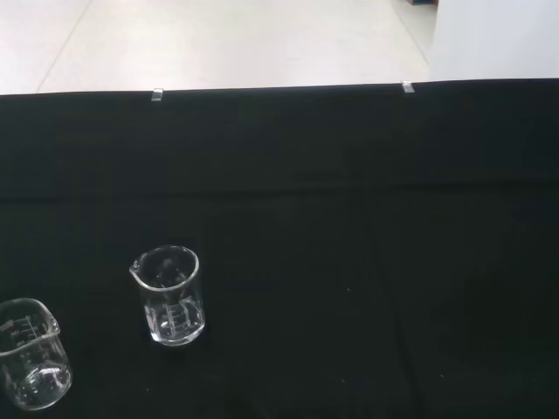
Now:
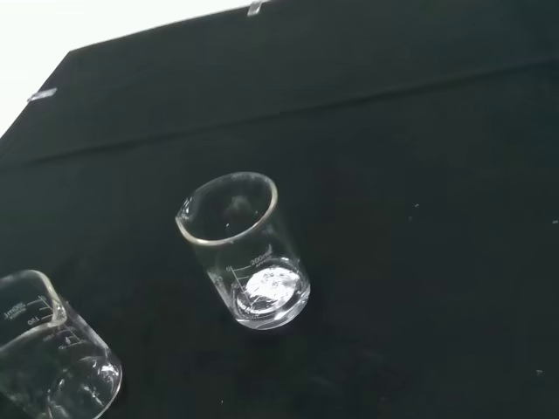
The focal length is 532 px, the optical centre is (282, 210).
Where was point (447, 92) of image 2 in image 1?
[297, 196]
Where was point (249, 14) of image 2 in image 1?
[153, 100]
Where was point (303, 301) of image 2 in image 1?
[200, 329]
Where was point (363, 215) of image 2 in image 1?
[240, 275]
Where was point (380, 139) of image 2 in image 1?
[252, 223]
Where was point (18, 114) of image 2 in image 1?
out of view
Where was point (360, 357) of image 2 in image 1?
[235, 364]
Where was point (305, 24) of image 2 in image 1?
[199, 120]
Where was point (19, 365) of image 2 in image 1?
[25, 360]
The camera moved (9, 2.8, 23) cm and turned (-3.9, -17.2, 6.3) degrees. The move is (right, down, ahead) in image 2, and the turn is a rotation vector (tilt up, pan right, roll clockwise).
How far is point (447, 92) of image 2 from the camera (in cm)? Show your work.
Same point in image 1: (297, 196)
Lens distortion: small
Corrected for the turn = (297, 196) rotated by (3.9, 17.2, -6.3) degrees = (460, 147)
Parallax in y = 147 − 92 = 55 px
Pixels from centre = 147 − 210 = -63 px
Depth = (focal length × move down − pixels from centre × move ahead) ÷ parallax = (532 × 2.8 − (-63) × 23) ÷ 55 = (1489.6 − (-1449)) ÷ 55 = 2938.6 ÷ 55 = 53.4 cm
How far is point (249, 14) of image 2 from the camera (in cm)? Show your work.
Same point in image 1: (153, 100)
Lens distortion: small
Corrected for the turn = (153, 100) rotated by (3.9, 17.2, -6.3) degrees = (301, 71)
Parallax in y = 71 − 14 = 57 px
Pixels from centre = 71 − 210 = -139 px
Depth = (focal length × move down − pixels from centre × move ahead) ÷ parallax = (532 × 2.8 − (-139) × 23) ÷ 57 = (1489.6 − (-3197)) ÷ 57 = 4686.6 ÷ 57 = 82.2 cm
